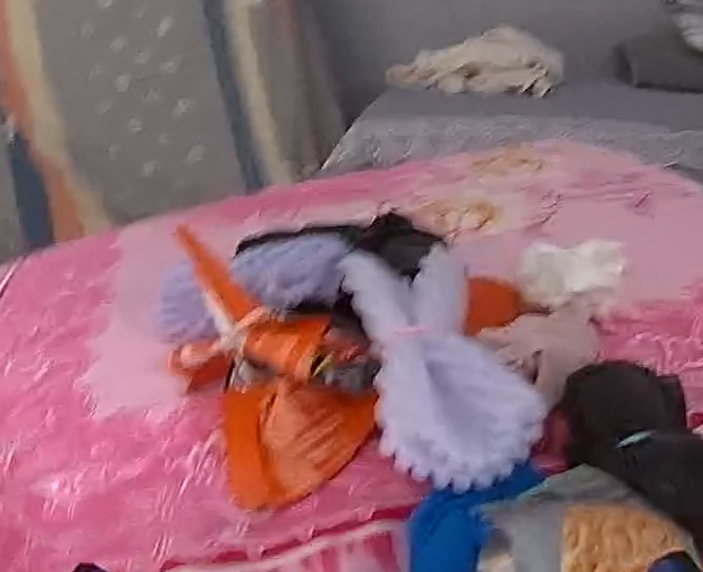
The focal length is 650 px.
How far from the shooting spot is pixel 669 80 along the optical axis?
73.63 inches

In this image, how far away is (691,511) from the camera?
188 millimetres

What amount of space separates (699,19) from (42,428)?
223.8cm

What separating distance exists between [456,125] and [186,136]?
0.969 meters

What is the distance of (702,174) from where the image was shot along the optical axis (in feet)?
4.369

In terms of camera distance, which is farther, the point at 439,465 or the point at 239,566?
the point at 239,566

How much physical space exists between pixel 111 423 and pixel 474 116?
52.37 inches

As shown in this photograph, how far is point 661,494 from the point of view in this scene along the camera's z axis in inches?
7.60

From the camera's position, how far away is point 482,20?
217.1 centimetres

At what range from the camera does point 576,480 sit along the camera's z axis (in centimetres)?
19.0

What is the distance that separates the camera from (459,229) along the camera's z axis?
0.506m

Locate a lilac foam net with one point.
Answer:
(447, 394)

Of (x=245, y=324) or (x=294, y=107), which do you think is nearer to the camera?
(x=245, y=324)

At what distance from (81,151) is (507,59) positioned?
1433 millimetres

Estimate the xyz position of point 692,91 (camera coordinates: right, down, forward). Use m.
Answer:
(1.078, -0.665, 1.833)

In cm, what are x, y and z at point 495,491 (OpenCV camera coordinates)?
(4.6, 6.4, 19.5)

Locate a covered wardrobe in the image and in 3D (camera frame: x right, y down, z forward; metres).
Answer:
(127, 16), at (-0.720, -0.891, 1.898)

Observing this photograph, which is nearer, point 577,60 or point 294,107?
point 294,107

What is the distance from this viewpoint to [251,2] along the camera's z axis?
5.984 ft

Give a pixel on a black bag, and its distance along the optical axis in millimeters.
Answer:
[665, 455], 208 millimeters
